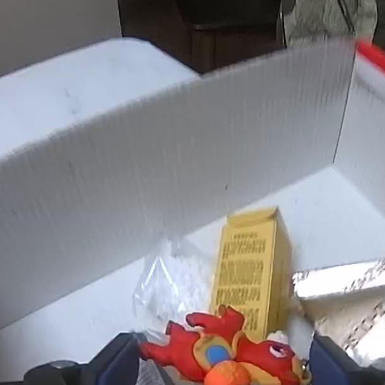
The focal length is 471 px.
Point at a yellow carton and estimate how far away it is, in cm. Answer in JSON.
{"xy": [254, 266], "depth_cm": 23.6}
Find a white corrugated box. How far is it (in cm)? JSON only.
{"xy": [143, 171], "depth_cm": 24.4}
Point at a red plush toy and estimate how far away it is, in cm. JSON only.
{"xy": [238, 354], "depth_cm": 15.5}
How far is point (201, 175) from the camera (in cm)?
27.2
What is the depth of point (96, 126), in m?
0.208
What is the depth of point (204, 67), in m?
1.213
